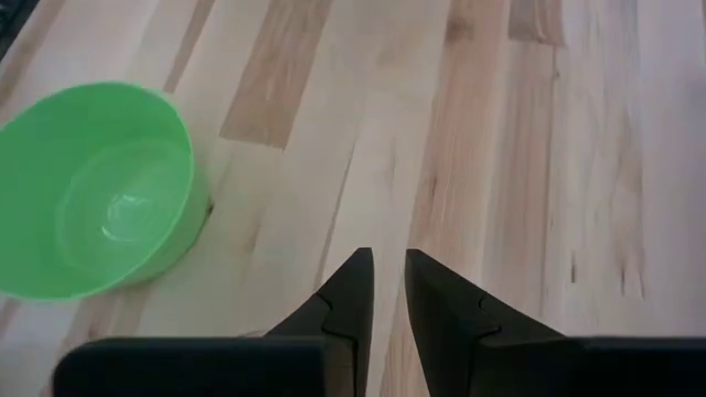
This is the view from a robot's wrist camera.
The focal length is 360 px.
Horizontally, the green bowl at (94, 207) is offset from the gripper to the left.
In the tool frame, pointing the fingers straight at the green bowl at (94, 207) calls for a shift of 6.8 inches to the left and 1.0 inches down.
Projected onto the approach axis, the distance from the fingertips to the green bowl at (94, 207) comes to 4.2 inches.
